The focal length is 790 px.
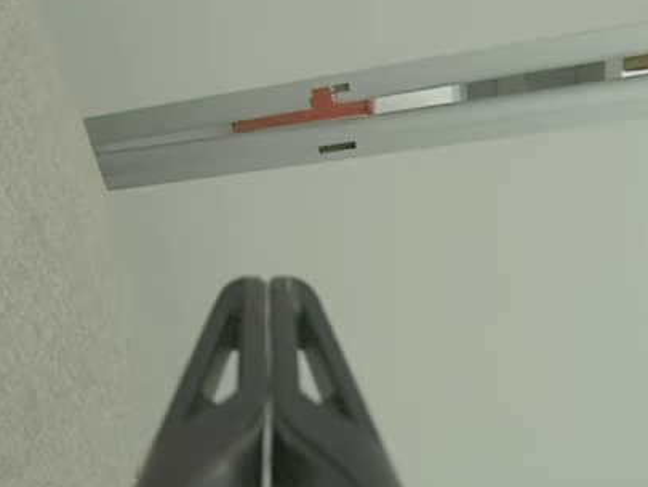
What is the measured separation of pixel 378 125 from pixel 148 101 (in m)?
0.208

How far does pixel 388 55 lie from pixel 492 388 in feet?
1.242

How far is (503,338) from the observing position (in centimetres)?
81.9

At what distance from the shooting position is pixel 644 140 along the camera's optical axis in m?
0.719

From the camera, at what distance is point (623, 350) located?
0.826 metres

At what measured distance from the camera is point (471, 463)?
2.970 feet

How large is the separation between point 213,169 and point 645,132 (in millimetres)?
383

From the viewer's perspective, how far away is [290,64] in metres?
0.684

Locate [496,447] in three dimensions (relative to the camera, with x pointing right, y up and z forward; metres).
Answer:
(0.191, -0.228, 0.892)

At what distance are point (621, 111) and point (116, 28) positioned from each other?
1.449ft

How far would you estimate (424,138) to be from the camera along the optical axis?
2.355 feet

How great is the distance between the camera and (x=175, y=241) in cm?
75.9

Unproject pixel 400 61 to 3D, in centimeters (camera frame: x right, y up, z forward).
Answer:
(6.4, 15.6, 68.5)

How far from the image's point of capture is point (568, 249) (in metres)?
0.768

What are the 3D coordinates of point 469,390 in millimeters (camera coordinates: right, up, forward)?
(154, -156, 852)

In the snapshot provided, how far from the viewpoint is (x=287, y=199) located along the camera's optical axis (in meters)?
0.741
